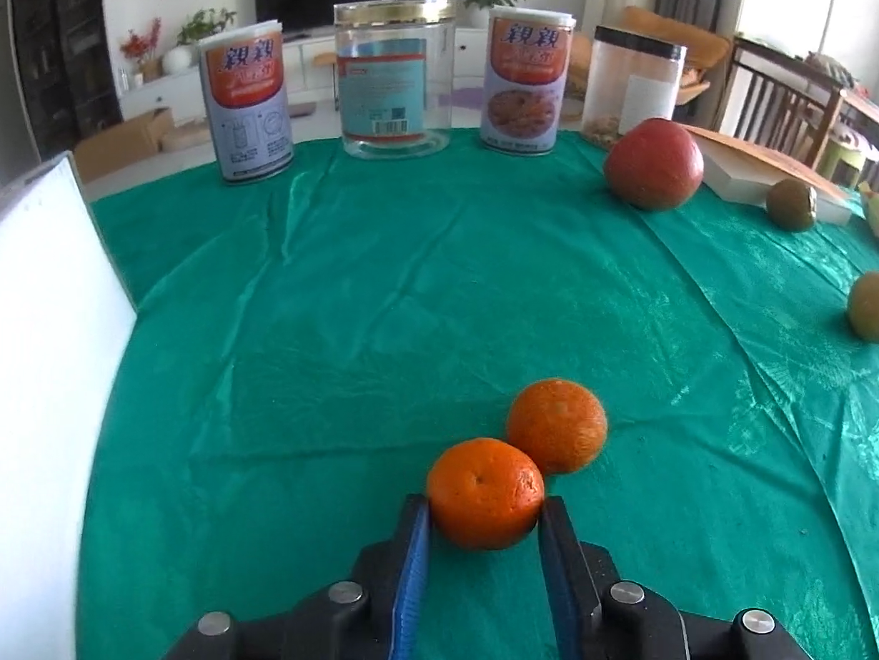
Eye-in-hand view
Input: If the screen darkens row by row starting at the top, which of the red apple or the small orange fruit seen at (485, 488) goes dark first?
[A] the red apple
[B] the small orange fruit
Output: A
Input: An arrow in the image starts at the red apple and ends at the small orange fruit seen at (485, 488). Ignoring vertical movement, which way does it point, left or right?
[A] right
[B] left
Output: B
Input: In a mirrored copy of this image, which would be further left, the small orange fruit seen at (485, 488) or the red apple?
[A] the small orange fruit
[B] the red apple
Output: B
